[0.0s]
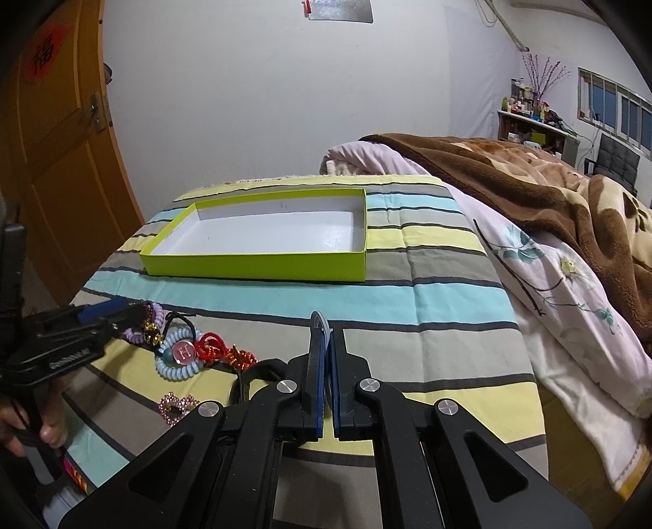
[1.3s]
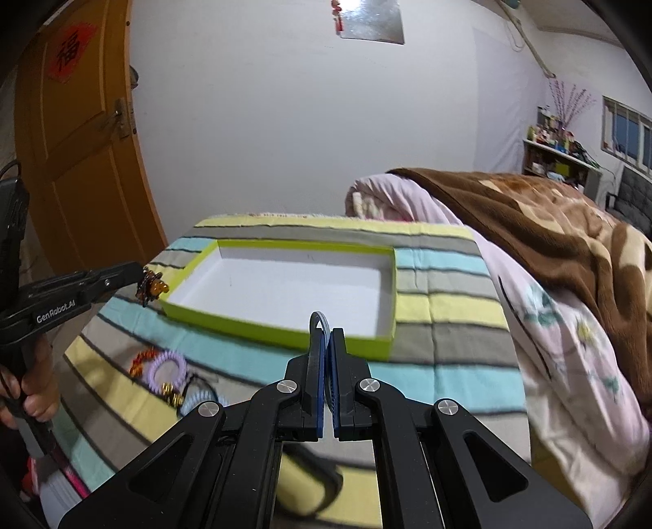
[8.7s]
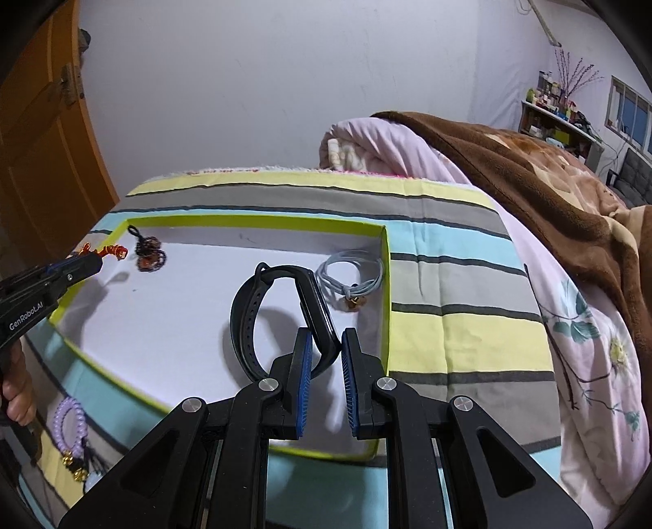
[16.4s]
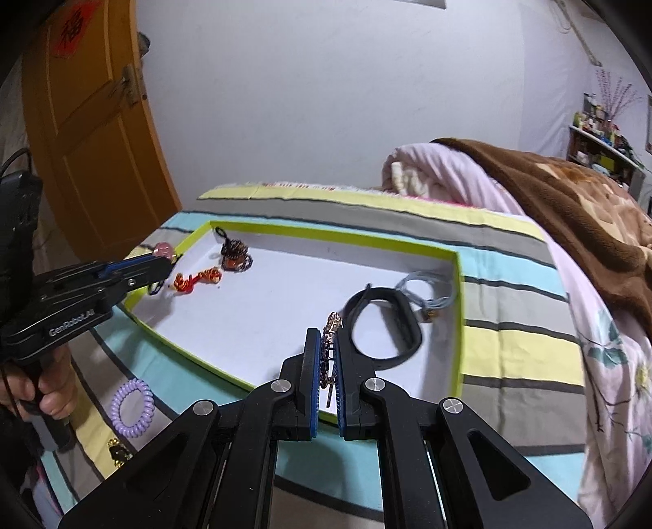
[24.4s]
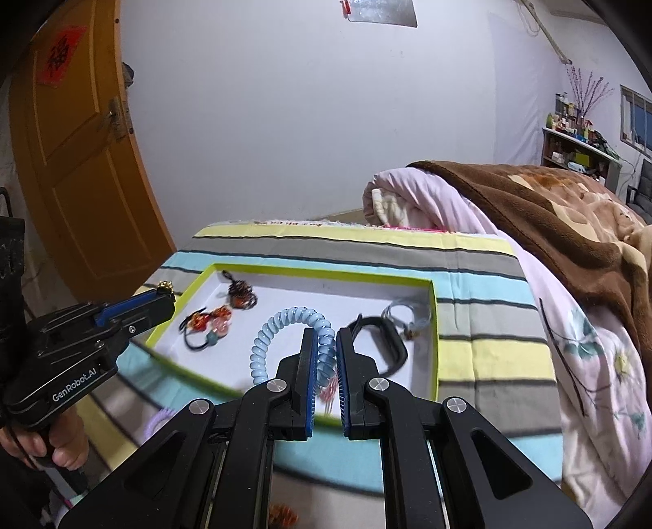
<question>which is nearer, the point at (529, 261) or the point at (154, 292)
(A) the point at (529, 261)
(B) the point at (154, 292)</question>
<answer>(B)</answer>
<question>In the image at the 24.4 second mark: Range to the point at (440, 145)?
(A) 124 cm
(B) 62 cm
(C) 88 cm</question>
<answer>(A)</answer>
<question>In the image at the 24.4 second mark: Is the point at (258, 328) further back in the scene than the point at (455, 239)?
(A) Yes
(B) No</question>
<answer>(B)</answer>
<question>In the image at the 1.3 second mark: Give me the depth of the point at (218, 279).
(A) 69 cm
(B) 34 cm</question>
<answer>(B)</answer>
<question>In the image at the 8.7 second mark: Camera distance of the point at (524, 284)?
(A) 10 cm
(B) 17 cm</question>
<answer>(B)</answer>
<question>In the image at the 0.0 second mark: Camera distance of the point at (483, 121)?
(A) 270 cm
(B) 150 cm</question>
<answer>(B)</answer>
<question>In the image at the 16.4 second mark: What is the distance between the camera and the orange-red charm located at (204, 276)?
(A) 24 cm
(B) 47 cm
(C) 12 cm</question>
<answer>(A)</answer>
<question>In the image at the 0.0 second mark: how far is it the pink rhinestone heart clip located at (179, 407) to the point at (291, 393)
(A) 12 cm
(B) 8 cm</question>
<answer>(A)</answer>
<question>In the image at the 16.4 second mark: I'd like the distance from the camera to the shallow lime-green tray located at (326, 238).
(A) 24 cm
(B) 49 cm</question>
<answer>(A)</answer>
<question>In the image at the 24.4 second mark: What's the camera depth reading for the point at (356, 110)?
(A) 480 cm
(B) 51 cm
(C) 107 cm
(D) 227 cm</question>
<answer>(C)</answer>
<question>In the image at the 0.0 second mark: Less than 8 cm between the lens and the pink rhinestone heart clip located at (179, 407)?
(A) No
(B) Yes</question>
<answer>(A)</answer>
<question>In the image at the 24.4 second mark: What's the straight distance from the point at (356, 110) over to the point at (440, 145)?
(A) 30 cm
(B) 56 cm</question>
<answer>(B)</answer>
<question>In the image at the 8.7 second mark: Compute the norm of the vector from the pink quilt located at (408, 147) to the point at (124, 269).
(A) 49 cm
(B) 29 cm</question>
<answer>(A)</answer>
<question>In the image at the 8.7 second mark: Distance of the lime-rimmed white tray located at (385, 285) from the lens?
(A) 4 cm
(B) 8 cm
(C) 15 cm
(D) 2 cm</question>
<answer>(C)</answer>
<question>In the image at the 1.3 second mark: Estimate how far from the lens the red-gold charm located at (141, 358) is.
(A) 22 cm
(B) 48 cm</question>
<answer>(A)</answer>
